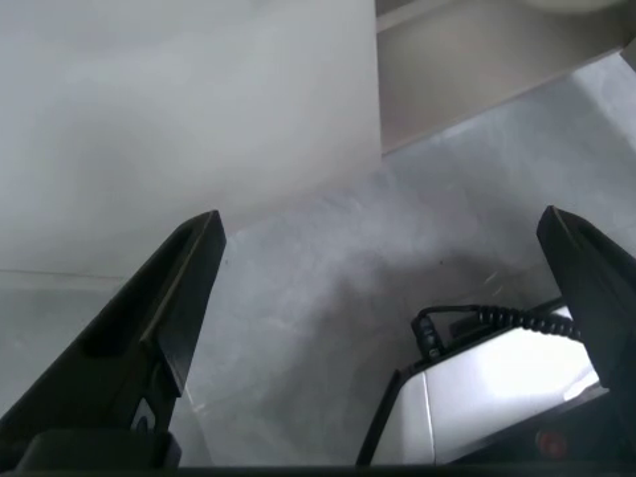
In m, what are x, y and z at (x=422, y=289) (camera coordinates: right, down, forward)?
(0.166, 0.081, 0.674)

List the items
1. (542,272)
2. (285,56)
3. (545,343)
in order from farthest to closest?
(542,272), (545,343), (285,56)

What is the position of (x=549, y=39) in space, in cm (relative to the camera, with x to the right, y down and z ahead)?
(34.3, -29.6, 61.5)

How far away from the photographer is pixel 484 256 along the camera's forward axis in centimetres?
66.8

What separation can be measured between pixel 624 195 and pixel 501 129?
0.22m

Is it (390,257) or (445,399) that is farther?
(390,257)

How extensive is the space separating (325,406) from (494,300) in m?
0.31

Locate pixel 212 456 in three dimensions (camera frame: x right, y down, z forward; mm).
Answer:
(-170, 356, 715)

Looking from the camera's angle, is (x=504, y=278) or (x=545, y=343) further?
(x=504, y=278)

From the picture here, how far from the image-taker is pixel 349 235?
0.70m

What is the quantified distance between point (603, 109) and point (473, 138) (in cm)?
22.0

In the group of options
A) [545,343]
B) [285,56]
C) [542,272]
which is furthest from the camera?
[542,272]

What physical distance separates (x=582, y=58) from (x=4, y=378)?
82.2cm

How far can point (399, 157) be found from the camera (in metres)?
0.70

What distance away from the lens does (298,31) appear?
27.1cm

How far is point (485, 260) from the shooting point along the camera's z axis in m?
0.67

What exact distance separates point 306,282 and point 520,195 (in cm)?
37.3

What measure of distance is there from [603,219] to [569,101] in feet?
0.67

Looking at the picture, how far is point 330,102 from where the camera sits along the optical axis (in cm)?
37.7

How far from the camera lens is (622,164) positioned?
65.9cm

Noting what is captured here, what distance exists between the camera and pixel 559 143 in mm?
678

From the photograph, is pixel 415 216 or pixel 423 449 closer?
pixel 423 449

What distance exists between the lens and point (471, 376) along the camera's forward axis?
481 millimetres
